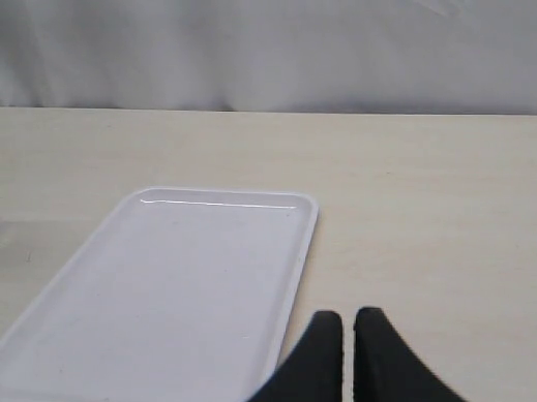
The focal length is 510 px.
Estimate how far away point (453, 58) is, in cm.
67.0
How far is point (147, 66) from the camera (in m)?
0.719
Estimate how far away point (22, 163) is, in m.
0.613
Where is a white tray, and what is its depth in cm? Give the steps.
Pixel: (156, 301)
Opposite edges: (36, 298), (287, 320)
Size in the image = √((287 − 36)² + (320 − 298)²) = 252 px
Real size ≈ 20.0 cm
Distance = focal length × real size / size in the image = 510 × 20.0 / 252 = 40.5 cm
